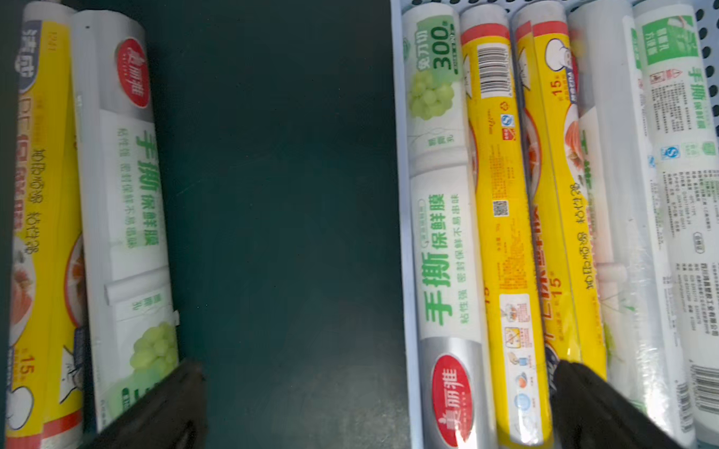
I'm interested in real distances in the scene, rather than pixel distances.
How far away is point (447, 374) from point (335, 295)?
99 mm

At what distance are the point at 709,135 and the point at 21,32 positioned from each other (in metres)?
0.545

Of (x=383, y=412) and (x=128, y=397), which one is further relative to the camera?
(x=383, y=412)

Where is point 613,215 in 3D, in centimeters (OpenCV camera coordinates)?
(17.6, -0.6, 23.7)

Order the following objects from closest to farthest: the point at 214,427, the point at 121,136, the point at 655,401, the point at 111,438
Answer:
the point at 111,438 < the point at 655,401 < the point at 121,136 < the point at 214,427

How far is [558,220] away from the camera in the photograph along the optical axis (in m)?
0.244

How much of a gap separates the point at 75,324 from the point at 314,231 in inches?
6.95

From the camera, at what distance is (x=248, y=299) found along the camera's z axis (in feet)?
0.963

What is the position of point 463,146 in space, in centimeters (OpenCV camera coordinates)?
(7.3, -5.1, 24.1)

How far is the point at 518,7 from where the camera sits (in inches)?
10.19

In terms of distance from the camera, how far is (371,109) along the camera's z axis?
0.952ft

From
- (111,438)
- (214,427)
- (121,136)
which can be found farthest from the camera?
(214,427)

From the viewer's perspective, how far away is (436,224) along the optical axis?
0.237m

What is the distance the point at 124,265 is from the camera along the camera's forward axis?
0.256 meters

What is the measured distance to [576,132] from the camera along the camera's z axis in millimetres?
245

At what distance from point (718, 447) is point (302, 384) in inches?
11.11

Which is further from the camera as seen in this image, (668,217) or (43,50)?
(43,50)

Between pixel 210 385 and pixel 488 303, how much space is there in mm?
213

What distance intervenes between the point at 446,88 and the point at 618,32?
0.132 metres

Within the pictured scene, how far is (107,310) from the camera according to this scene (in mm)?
253

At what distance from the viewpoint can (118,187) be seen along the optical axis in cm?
25.9

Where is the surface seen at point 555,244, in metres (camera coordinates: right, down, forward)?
(0.138, 0.012, 0.245)
